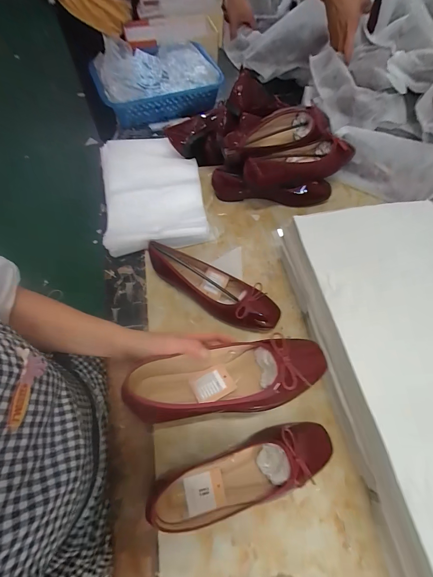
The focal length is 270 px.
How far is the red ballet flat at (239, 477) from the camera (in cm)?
36.8
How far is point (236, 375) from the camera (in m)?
0.31
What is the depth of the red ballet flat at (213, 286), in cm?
48.9
